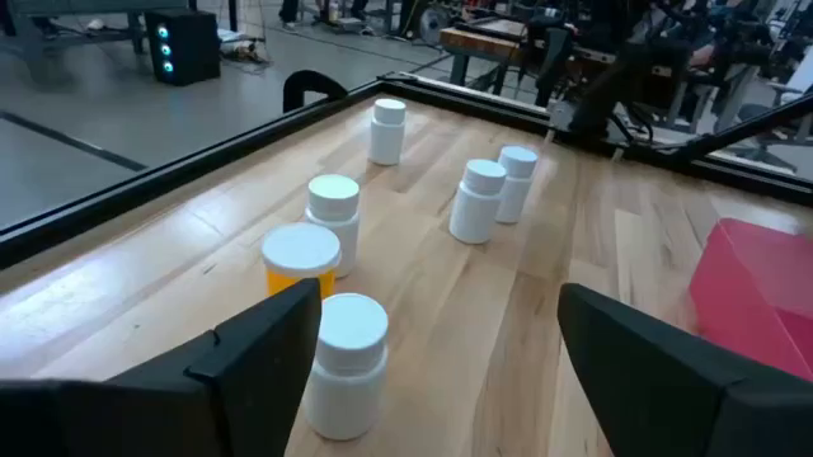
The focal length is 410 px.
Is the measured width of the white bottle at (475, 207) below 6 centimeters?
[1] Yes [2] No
[1]
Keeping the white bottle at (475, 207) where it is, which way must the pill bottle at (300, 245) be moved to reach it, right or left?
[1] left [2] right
[2]
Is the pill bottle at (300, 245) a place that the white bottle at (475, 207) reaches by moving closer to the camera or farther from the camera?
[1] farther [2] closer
[2]
